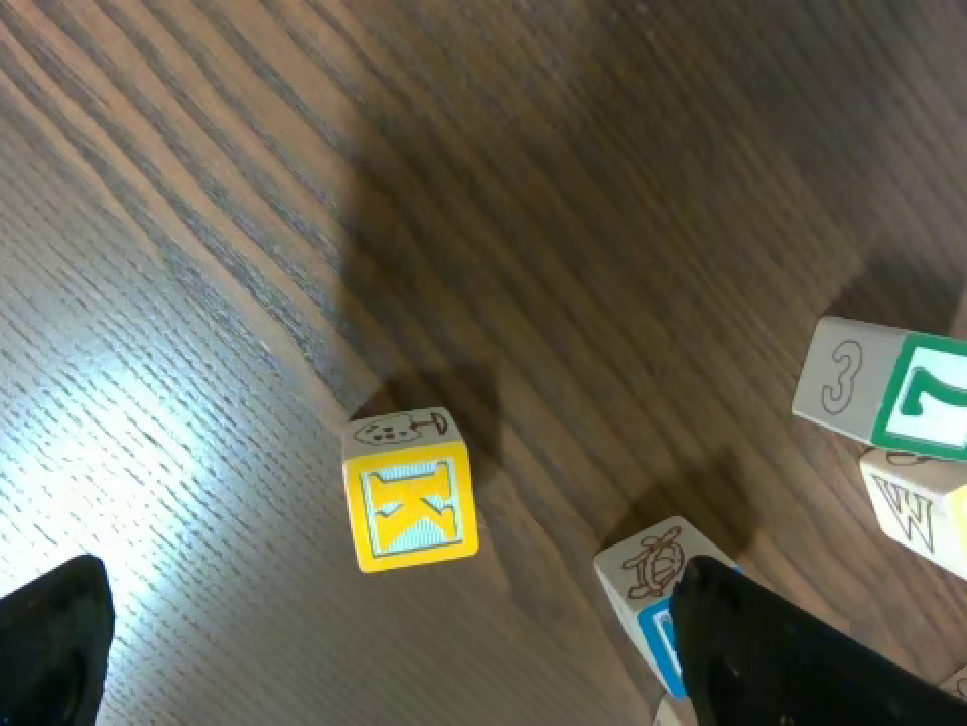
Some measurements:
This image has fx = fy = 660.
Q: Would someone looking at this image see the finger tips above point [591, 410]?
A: no
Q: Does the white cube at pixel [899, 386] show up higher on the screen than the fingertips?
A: yes
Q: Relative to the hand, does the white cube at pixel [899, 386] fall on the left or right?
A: right
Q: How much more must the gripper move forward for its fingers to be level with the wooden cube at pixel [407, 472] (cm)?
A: 5.7cm
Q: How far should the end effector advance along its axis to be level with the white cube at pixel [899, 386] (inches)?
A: 2.8in
